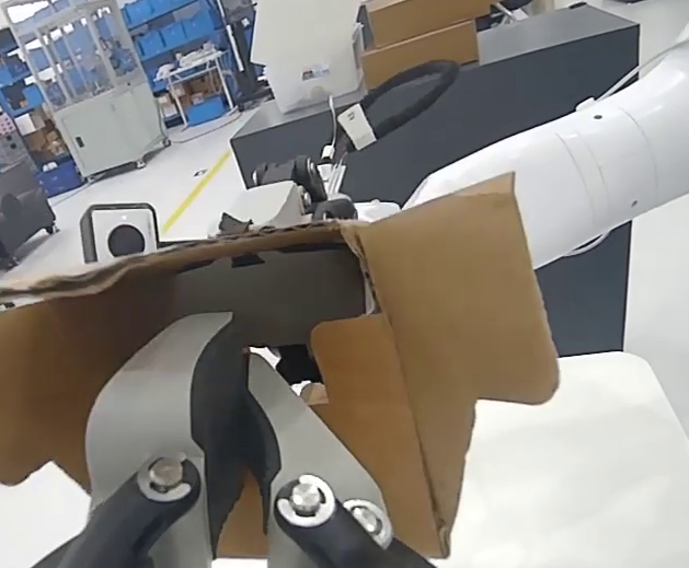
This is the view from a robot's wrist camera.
What's the camera depth reading for point column 634, row 436?
1.7 feet
For point column 383, row 194 and point column 136, row 71, which is farther from the camera?
Point column 136, row 71
Check which of point column 642, row 296 and point column 89, row 24 is farther from the camera.
Point column 89, row 24
